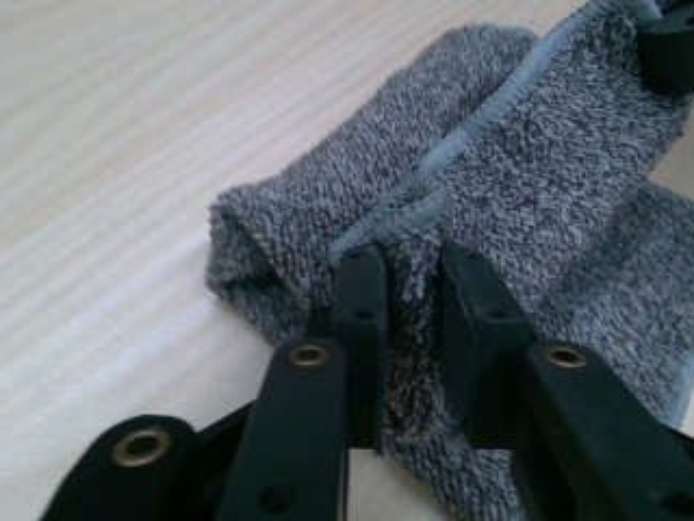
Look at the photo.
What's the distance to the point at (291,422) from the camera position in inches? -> 2.2
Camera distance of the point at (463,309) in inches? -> 3.0
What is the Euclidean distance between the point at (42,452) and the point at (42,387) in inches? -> 0.7
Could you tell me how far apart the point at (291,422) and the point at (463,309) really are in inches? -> 1.4
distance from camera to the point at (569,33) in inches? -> 4.9
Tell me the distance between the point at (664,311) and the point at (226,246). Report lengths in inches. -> 5.6
